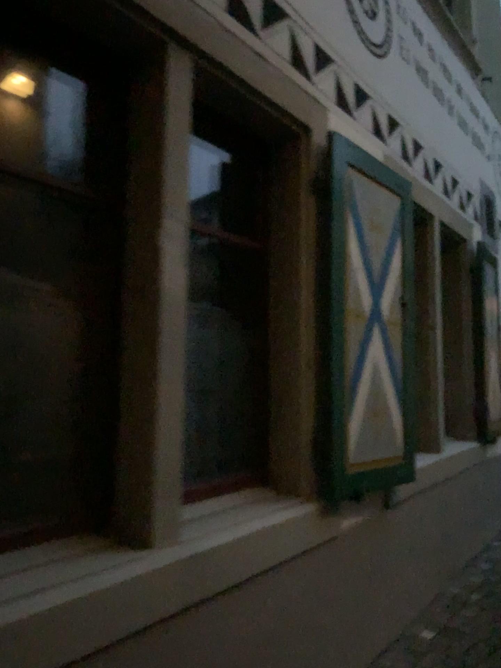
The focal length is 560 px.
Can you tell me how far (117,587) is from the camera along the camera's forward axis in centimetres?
141

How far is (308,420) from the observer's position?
2.27 m

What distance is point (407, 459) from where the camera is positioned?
2770mm

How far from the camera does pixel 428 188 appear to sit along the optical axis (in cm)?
368

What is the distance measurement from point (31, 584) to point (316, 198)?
175 centimetres

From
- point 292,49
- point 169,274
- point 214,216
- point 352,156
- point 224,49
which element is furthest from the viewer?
point 214,216

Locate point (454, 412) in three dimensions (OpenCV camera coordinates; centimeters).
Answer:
(154, 65, 426)

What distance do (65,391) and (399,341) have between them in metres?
1.83

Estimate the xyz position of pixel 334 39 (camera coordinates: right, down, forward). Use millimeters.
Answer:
(389, -1322, 2594)

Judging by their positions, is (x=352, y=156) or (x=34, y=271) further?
(x=352, y=156)

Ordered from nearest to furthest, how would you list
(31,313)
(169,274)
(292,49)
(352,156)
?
1. (31,313)
2. (169,274)
3. (292,49)
4. (352,156)

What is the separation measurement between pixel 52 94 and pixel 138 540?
1.58 metres

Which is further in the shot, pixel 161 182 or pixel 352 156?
pixel 352 156

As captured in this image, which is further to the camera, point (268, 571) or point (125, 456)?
point (268, 571)

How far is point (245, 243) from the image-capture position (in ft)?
8.07

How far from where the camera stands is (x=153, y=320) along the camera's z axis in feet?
5.44

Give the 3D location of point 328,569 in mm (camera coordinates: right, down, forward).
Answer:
(325, 991, 2311)

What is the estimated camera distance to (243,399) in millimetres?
2363

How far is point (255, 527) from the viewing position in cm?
190

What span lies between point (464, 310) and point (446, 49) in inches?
78.7

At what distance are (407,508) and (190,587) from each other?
1.77 meters

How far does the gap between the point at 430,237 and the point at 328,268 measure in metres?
1.75

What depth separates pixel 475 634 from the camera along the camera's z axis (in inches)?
113
